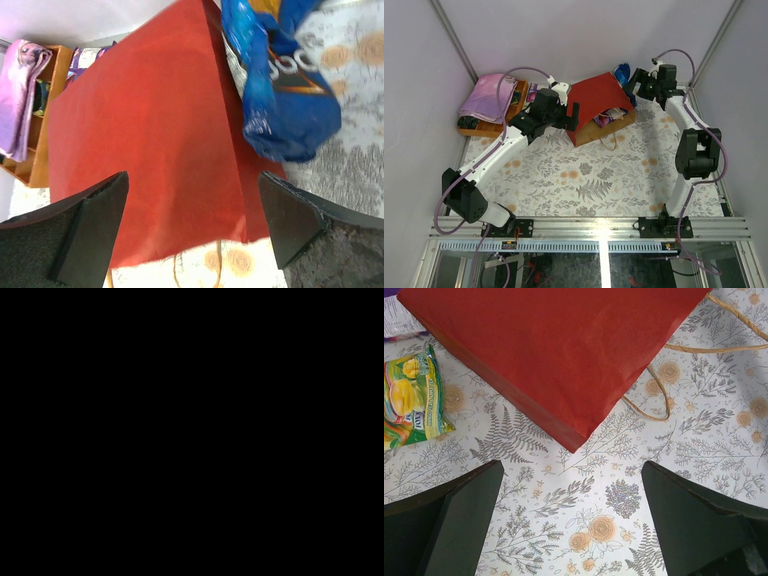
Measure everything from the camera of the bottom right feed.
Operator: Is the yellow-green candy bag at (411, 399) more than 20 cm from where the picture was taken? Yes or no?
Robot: Yes
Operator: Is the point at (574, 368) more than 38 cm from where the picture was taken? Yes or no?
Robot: No
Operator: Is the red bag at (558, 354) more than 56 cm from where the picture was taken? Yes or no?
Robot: No
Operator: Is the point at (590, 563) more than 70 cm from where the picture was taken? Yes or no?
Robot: No
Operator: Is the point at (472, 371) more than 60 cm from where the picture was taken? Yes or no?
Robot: No
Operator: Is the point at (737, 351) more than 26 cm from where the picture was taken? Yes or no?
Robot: Yes
